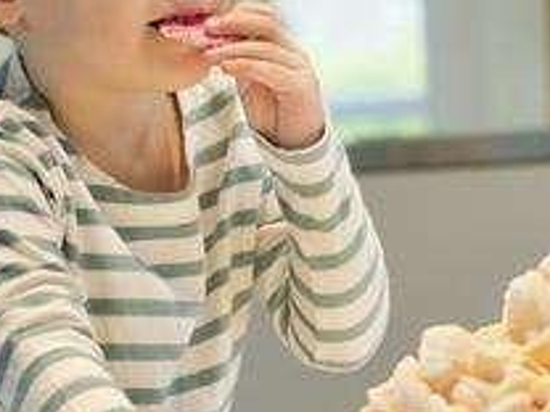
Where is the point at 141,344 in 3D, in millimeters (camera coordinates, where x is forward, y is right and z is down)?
(1282, -77, 80)

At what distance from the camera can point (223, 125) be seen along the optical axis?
4.57ft

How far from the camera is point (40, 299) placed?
3.61 feet

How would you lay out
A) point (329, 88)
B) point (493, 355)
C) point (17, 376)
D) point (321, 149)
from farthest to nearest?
point (329, 88)
point (321, 149)
point (17, 376)
point (493, 355)

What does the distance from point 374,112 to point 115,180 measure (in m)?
7.70

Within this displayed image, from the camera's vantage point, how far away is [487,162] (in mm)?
2768

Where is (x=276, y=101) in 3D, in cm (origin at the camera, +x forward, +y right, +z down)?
(131, 0, -6)

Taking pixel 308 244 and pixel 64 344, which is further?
pixel 308 244

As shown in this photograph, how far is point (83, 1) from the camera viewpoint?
4.06 feet

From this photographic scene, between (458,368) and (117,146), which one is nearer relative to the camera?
(458,368)

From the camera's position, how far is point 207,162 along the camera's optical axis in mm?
1373

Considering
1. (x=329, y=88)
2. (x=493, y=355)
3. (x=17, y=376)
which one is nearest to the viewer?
(x=493, y=355)

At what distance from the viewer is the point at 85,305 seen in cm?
127

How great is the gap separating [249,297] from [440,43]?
498cm

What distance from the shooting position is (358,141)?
2877mm

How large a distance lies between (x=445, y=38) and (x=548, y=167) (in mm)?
3623

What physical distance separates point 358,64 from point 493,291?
6.38 meters

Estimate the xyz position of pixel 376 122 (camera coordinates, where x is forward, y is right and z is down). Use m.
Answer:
(8.99, 0.42, -0.34)

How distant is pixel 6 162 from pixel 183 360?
0.65ft

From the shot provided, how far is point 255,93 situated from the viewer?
1.31 m

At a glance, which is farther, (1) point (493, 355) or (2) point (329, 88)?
(2) point (329, 88)

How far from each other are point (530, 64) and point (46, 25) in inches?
190

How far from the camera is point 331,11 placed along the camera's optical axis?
9.12 metres
